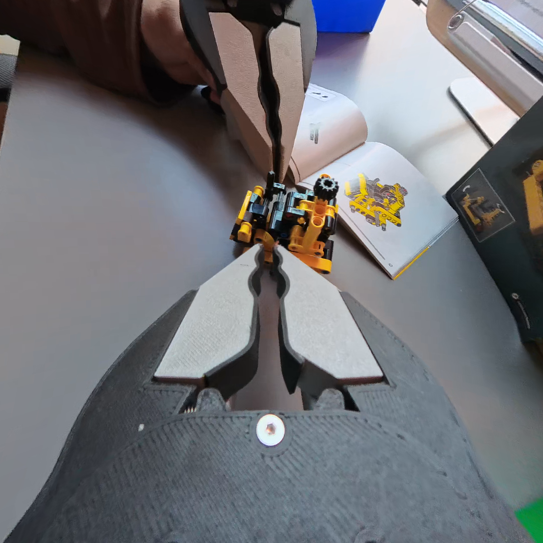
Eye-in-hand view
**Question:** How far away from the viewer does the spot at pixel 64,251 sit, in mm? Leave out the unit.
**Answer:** 174

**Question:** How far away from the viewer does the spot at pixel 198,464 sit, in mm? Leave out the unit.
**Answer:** 45

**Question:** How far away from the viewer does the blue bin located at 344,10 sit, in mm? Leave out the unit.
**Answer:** 314

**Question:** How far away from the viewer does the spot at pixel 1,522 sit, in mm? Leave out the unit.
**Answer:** 116

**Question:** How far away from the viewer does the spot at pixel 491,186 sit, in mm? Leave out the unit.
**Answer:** 185

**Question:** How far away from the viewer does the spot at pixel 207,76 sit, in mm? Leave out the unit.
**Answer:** 183

